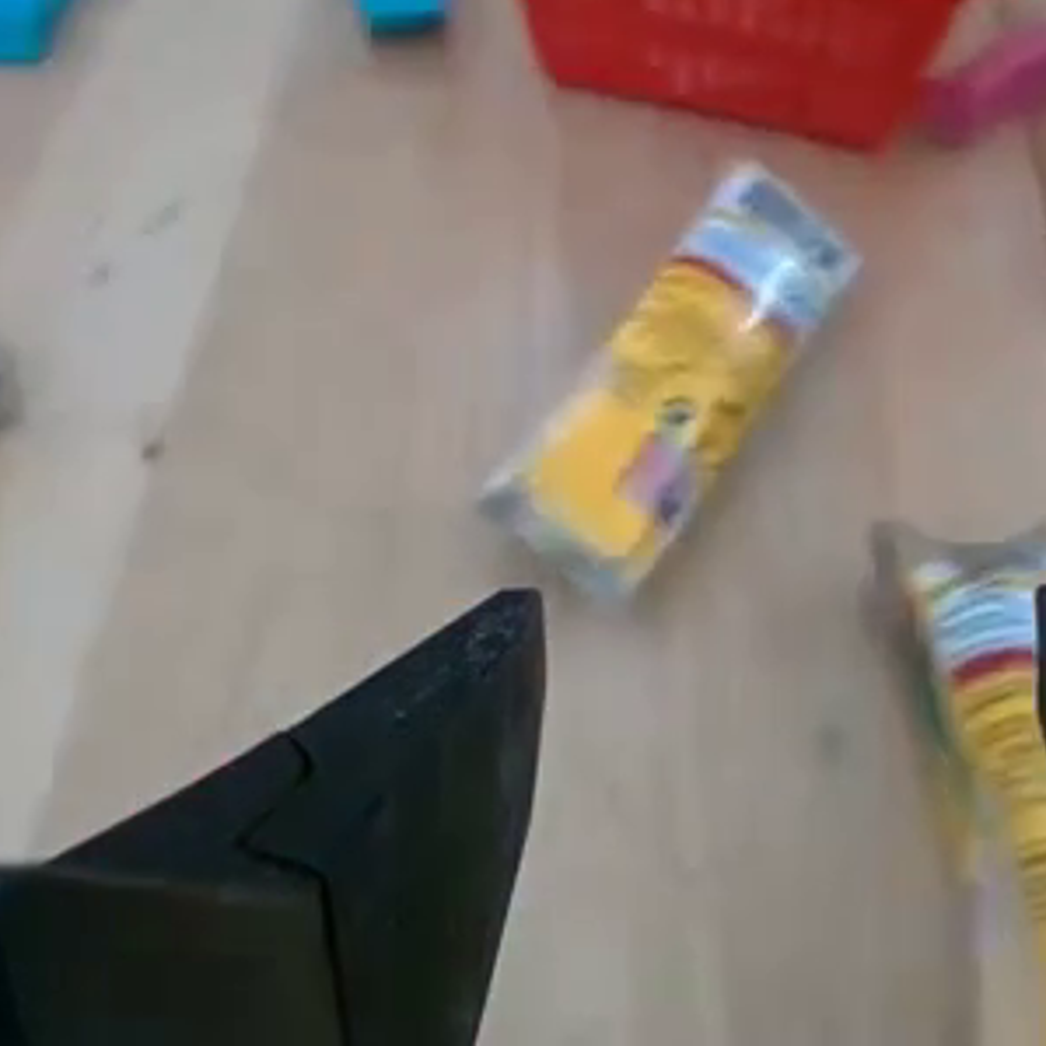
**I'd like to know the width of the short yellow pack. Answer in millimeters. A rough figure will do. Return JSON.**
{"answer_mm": 32}

